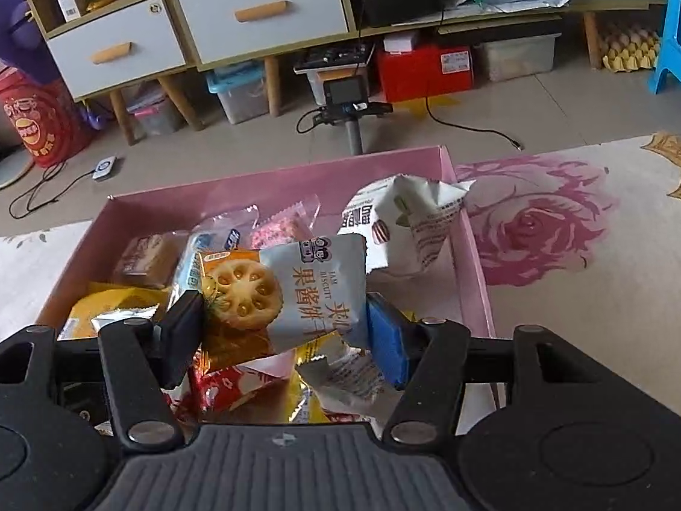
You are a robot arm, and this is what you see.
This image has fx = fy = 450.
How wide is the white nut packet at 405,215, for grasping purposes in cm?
5.7
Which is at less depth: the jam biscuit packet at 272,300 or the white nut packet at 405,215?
jam biscuit packet
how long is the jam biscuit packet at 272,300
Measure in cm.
4.7
